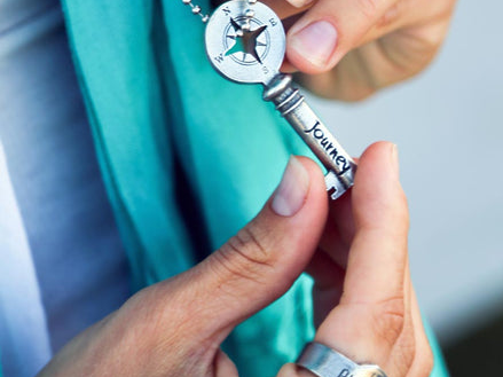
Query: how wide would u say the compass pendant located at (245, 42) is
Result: 1.7 cm.
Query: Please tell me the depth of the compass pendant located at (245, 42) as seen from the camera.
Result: 24.3 cm.
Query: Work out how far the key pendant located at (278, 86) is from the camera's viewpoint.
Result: 22.9 cm.
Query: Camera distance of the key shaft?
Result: 22.8 cm.
